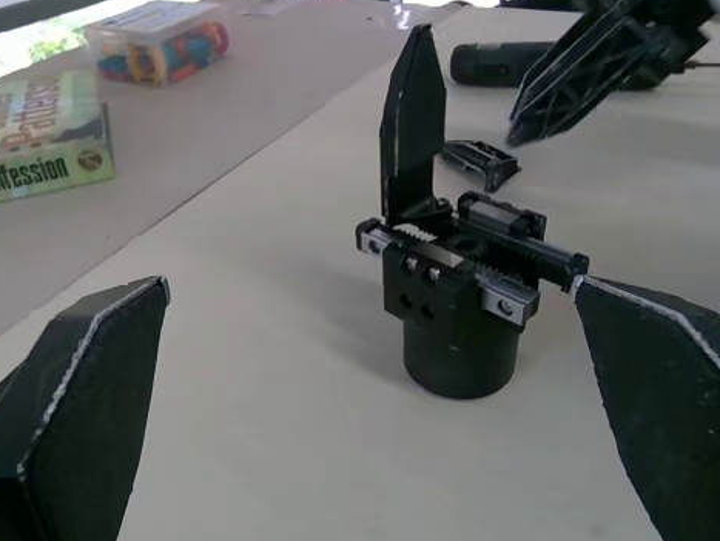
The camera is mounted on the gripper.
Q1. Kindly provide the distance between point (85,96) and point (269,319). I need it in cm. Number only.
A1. 31.5

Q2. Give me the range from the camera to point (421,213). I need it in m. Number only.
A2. 0.232

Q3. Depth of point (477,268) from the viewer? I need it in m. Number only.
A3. 0.217

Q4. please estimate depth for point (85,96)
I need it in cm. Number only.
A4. 48.9

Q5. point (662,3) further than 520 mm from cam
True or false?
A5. False

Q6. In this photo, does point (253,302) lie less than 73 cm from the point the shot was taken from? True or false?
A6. True

